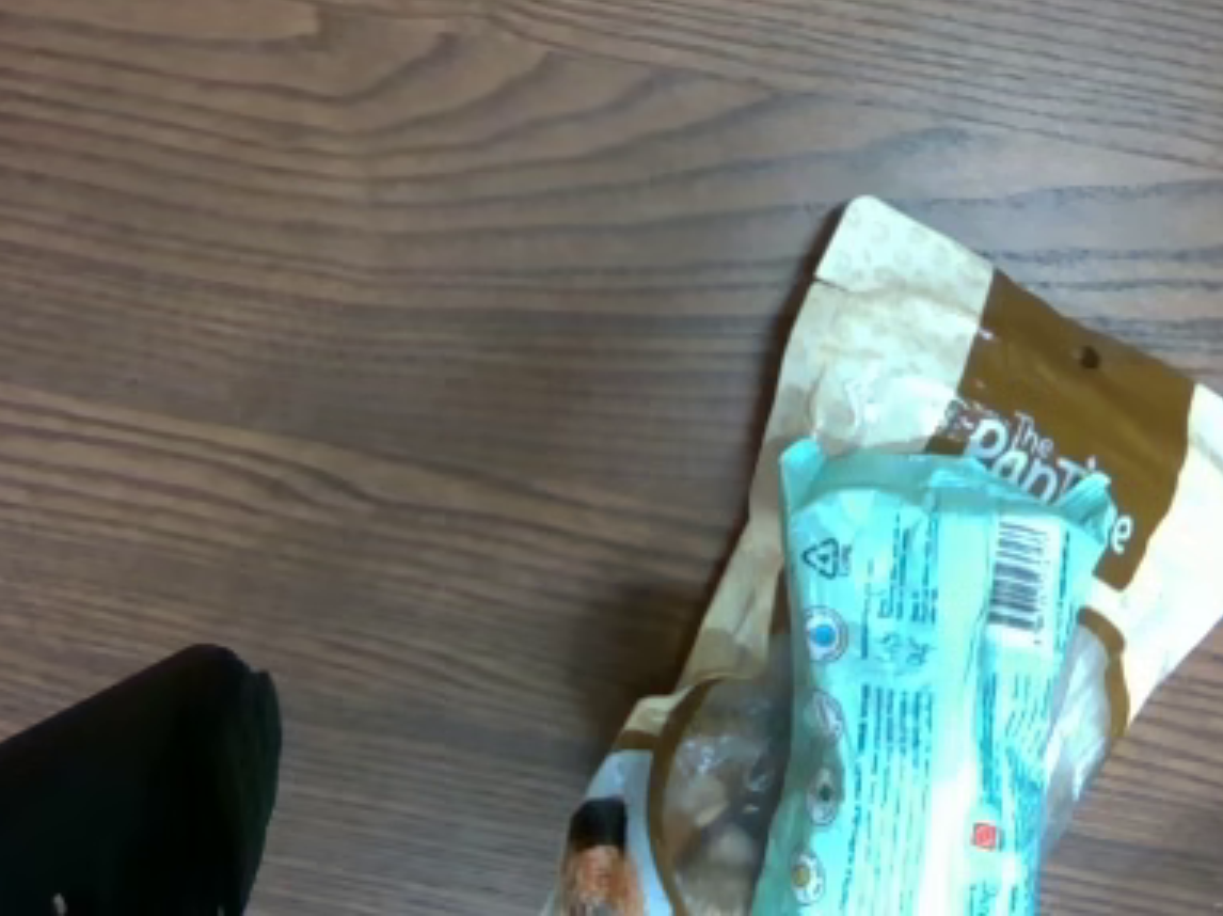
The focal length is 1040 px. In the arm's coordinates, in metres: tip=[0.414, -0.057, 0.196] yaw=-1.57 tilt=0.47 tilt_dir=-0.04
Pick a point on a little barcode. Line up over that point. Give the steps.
Little barcode: pixel (1026, 565)
Spot straight below the gripper: (739, 471)
Offset right in the picture ≈ 0.067 m
Offset up in the picture ≈ -0.016 m
Picture right, in the arm's axes = (cos(yaw), sin(yaw)) = (cos(-1.57), sin(-1.57)) = (0.001, -1.000)
Picture up, in the arm's axes = (-sin(yaw), cos(yaw)) = (1.000, 0.001)
Move = offset right * picture right + offset up * picture up = 0.067 * (0.001, -1.000) + (-0.016) * (1.000, 0.001) = (-0.016, -0.067) m
New position = tip + move = (0.414, -0.057) + (-0.016, -0.067) = (0.398, -0.124) m
Length of the move = sqrt((-0.016)^2 + (-0.067)^2) = 0.069 m
Lined up before the move (within 0.02 m)? 0.069 >= 0.02, so no
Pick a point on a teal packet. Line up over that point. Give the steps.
Teal packet: pixel (939, 565)
Spot straight below the gripper: (739, 471)
Offset right in the picture ≈ 0.047 m
Offset up in the picture ≈ -0.016 m
Picture right, in the arm's axes = (cos(yaw), sin(yaw)) = (cos(-1.57), sin(-1.57)) = (0.001, -1.000)
Picture up, in the arm's axes = (-sin(yaw), cos(yaw)) = (1.000, 0.001)
Move = offset right * picture right + offset up * picture up = 0.047 * (0.001, -1.000) + (-0.016) * (1.000, 0.001) = (-0.016, -0.047) m
New position = tip + move = (0.414, -0.057) + (-0.016, -0.047) = (0.398, -0.104) m
Length of the move = sqrt((-0.016)^2 + (-0.047)^2) = 0.050 m
Lined up before the move (within 0.02 m)? 0.050 >= 0.02, so no
